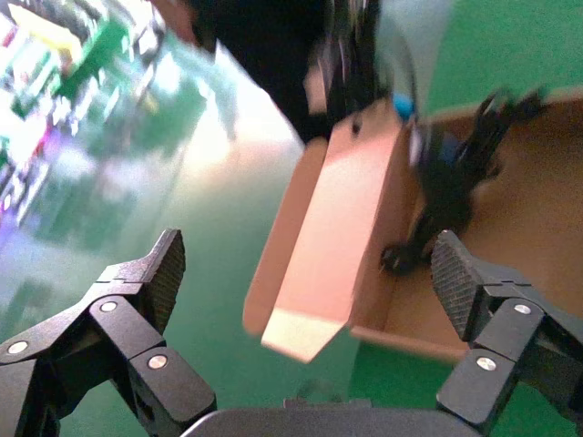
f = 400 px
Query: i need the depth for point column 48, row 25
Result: 345.5 centimetres
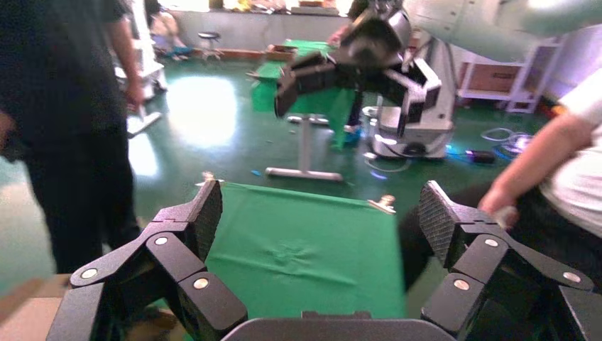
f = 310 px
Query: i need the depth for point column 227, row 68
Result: 453.5 centimetres
